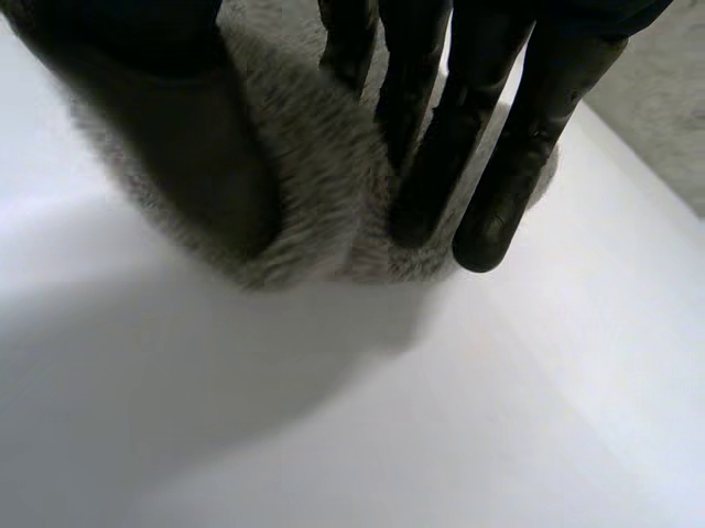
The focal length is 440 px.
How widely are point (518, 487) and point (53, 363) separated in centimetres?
14.2

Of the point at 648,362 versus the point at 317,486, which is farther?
the point at 648,362

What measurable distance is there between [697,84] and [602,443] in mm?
574

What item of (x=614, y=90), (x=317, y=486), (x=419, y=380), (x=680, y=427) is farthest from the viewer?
(x=614, y=90)

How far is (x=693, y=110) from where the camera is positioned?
544mm

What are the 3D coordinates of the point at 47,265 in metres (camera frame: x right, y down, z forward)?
(-0.083, 0.001, 0.118)

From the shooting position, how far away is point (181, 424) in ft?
0.37

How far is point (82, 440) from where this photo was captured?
10.2cm

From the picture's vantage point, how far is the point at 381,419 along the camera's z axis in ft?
0.43

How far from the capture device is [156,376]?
0.380 feet

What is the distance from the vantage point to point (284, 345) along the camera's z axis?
0.442ft

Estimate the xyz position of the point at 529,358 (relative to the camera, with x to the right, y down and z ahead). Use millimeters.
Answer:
(76, 41, 181)

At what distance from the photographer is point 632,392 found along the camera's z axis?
20.5cm

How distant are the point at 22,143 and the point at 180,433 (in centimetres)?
11.0

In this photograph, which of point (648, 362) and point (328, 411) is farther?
point (648, 362)

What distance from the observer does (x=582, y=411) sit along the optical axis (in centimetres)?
17.8

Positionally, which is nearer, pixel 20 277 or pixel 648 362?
pixel 20 277

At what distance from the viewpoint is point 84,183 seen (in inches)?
5.37

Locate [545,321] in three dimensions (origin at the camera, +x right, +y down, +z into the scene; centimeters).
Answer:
(9.2, 2.9, 20.1)

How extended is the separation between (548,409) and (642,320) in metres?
0.13

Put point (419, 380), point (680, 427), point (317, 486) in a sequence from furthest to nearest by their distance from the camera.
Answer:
point (680, 427) > point (419, 380) > point (317, 486)

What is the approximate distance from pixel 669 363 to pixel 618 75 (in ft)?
1.66

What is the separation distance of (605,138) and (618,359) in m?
0.41
